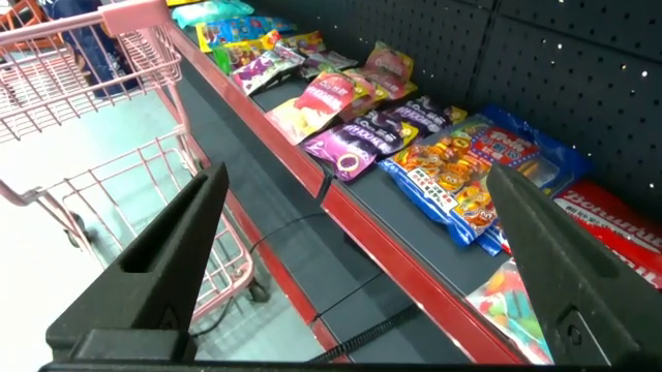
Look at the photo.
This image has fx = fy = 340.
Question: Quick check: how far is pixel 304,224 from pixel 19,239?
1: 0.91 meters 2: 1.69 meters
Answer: 1

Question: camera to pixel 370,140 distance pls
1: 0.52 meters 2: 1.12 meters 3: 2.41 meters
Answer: 1

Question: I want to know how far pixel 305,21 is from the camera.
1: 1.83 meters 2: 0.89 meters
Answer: 2

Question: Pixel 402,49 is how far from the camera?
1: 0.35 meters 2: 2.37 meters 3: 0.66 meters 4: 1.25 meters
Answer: 3

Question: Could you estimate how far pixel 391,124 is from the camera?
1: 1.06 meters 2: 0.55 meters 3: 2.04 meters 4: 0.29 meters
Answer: 2

